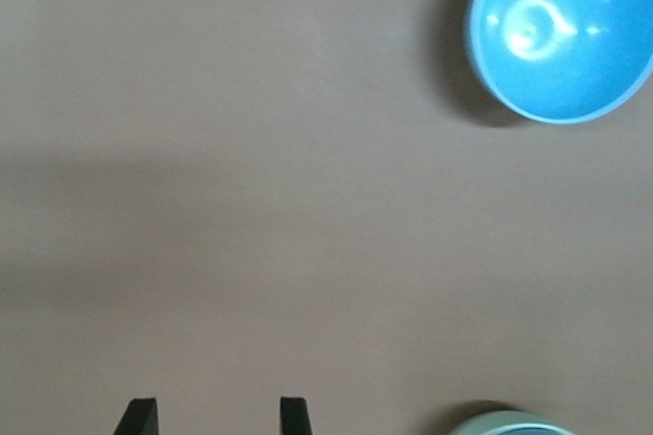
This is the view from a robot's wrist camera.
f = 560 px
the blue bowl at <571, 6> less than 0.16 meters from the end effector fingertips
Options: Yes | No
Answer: No
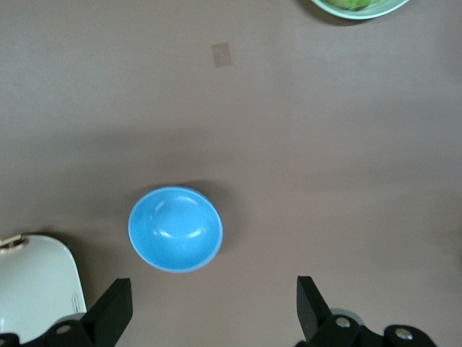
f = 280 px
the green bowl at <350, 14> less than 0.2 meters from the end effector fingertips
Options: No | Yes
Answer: No
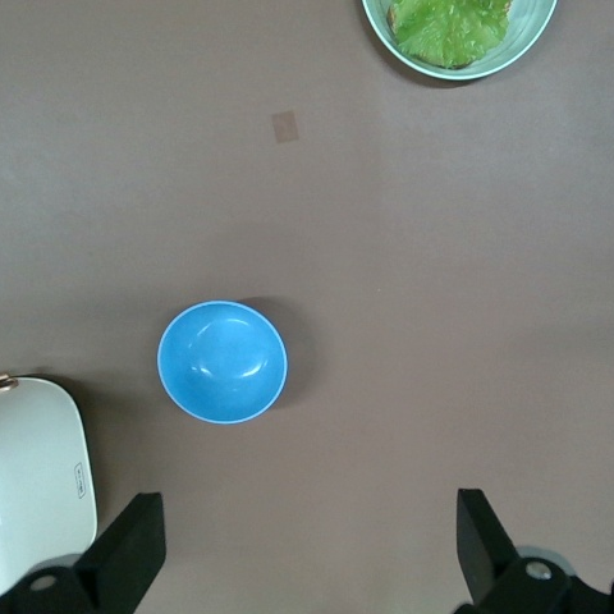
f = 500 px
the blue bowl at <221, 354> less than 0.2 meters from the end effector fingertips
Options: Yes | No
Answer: No
